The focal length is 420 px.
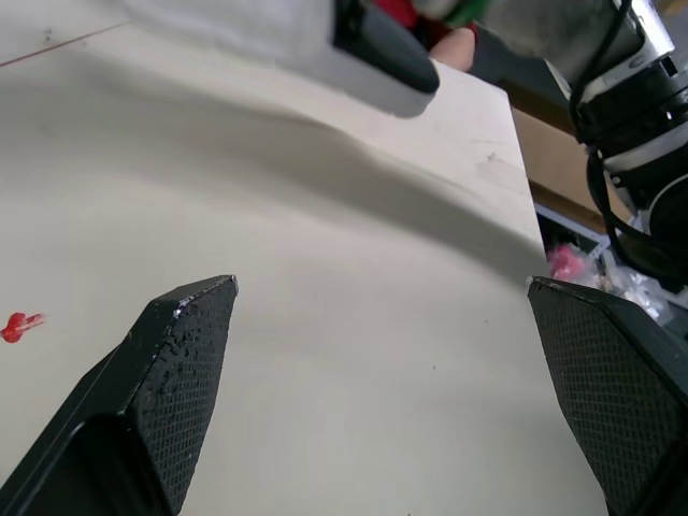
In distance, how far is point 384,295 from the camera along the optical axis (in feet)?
0.74

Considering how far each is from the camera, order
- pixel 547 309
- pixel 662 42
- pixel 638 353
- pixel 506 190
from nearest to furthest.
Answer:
pixel 638 353 < pixel 547 309 < pixel 662 42 < pixel 506 190

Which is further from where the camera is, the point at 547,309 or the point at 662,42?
the point at 662,42

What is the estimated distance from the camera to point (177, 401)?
0.223ft

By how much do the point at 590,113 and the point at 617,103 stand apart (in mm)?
16

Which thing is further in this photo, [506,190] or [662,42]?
[506,190]

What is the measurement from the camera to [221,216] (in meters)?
0.22

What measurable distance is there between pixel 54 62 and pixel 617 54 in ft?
1.16

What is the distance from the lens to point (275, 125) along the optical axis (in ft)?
1.04

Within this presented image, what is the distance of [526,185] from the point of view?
41.0 cm

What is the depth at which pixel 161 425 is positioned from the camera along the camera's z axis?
0.06m

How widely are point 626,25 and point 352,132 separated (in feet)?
0.64

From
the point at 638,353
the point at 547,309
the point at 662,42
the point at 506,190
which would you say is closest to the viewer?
the point at 638,353

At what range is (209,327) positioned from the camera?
8.2cm

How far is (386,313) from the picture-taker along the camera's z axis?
217 mm

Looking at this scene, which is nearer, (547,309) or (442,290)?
(547,309)

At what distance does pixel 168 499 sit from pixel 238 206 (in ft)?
0.60

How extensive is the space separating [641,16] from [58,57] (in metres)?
0.36

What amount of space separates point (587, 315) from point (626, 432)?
20 millimetres

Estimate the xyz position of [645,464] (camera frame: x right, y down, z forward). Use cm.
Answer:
(4.4, 3.0, 6.1)

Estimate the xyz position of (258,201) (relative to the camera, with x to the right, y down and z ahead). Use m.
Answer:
(-0.050, -0.032, 0.243)

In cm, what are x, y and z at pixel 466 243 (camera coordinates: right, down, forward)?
(8.4, -1.0, 29.4)

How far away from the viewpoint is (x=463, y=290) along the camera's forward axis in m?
0.25
